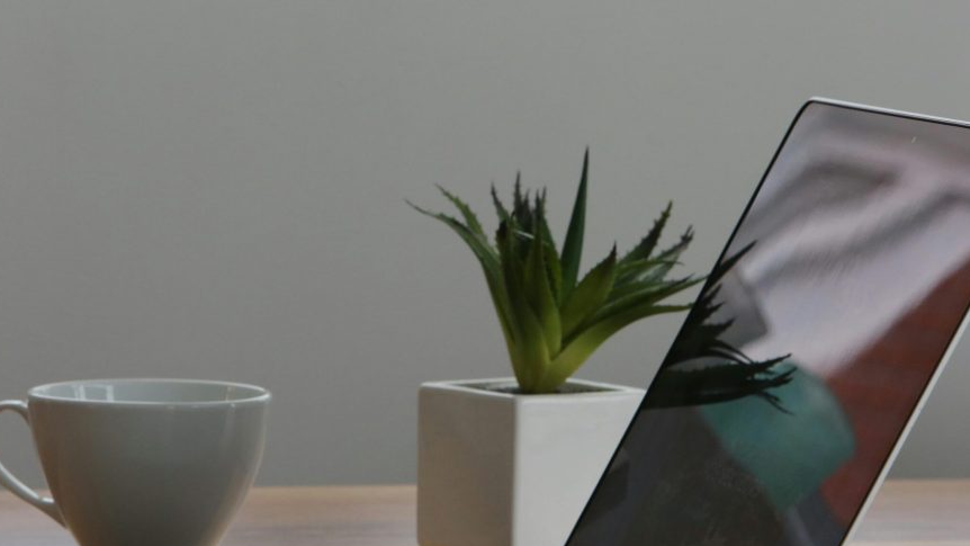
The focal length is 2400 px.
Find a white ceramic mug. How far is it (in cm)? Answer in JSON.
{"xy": [140, 465], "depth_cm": 103.0}
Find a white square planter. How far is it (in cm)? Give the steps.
Position in the image: (511, 466)
Opposite edges: (419, 517), (643, 393)
Size in pixels = √((643 - 419)² + (517 - 393)²) = 256 px
True size ≈ 11.8 cm
Distance = focal length · true size / size in pixels = 2400 · 11.8 / 256 = 110.6 cm
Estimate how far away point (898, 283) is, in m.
0.912
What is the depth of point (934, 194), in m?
0.925
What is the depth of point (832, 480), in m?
0.890
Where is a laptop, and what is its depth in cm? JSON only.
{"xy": [668, 485], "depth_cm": 99.9}
